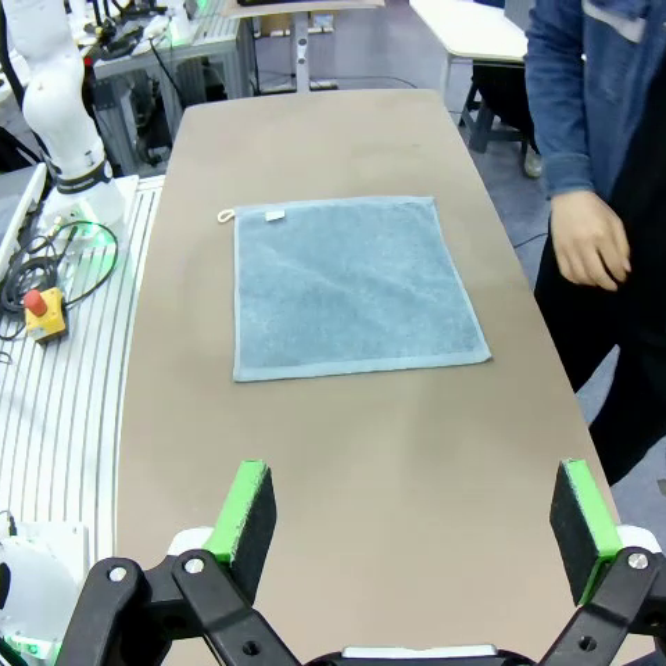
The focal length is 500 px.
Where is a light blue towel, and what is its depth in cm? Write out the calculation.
Pixel: (350, 287)
Edges: (235, 295), (458, 277)
Span in the image = √((458 − 235)² + (295 − 277)²) = 224 px
Real span ≈ 33.2 cm
Depth = focal length × real span ÷ span in the image = 500 × 33.2 ÷ 224 = 74.1 cm
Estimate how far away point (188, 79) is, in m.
2.148
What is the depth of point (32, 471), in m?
0.653
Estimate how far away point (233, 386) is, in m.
0.623
